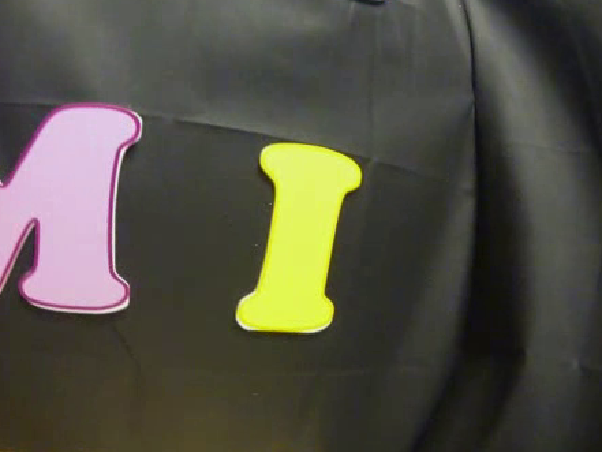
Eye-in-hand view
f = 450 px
<question>What's the range from the camera to the spot at pixel (142, 37)?</question>
<answer>That's 52.5 cm.</answer>
<question>How far does the camera sit from the spot at pixel (253, 273)?</question>
<answer>Around 59.1 cm.</answer>
<question>Camera distance of the spot at pixel (447, 25)?</question>
<answer>Maybe 80.4 cm.</answer>
<question>Say the depth of the spot at pixel (145, 187).</question>
<answer>Looks like 51.9 cm.</answer>
<question>Where along the depth axis is the spot at pixel (48, 350), counting from the camera?</question>
<answer>Somewhere near 48.8 cm.</answer>
<question>How far into the scene is the spot at pixel (281, 419), counting from the camera?</question>
<answer>About 65.3 cm from the camera.</answer>
<question>So how far is the spot at pixel (142, 37) from the spot at pixel (145, 187)?</question>
<answer>Best guess: 24.6 cm.</answer>
